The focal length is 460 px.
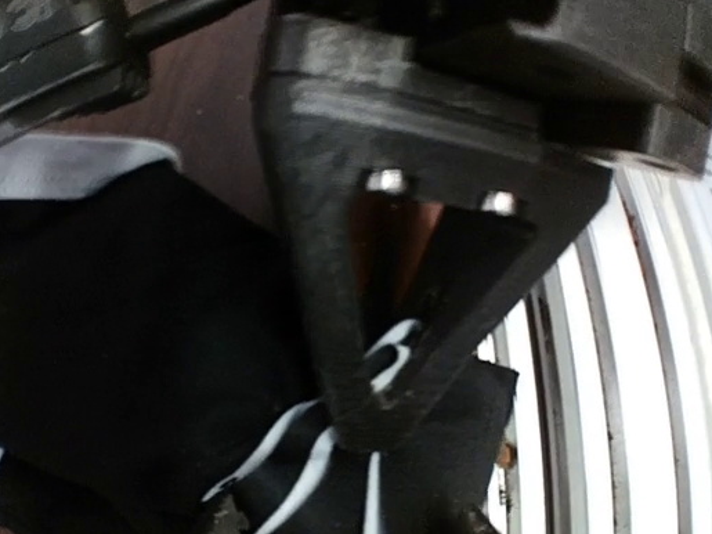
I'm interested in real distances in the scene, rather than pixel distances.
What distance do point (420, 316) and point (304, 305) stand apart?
0.033 metres

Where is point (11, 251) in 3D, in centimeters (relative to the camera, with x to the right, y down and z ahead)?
(-10.8, -0.6, 11.9)

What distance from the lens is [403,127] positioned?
67 mm

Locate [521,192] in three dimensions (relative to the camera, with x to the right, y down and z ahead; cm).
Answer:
(2.9, -1.3, 7.8)

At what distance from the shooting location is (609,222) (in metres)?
0.164

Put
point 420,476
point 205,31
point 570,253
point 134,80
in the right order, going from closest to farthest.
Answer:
point 134,80
point 420,476
point 570,253
point 205,31

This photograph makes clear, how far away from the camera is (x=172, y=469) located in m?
0.098

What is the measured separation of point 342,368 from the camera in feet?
0.297

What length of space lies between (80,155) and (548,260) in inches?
5.78

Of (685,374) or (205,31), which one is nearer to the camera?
(685,374)

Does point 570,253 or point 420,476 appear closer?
point 420,476

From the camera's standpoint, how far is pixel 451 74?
0.067 m

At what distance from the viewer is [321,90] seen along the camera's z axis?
6.2cm

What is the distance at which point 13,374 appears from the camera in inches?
4.05

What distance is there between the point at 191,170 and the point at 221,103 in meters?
0.033

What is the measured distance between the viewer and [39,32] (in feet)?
0.174

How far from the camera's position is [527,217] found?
8.1 centimetres

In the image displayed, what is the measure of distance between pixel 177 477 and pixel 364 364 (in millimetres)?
54

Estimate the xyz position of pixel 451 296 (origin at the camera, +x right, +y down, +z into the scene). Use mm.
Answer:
(20, 6, 98)

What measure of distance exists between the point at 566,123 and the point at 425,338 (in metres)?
0.053

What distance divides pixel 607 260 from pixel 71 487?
189 millimetres

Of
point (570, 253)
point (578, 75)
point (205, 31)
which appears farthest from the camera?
point (205, 31)

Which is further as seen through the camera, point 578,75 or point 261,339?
point 261,339
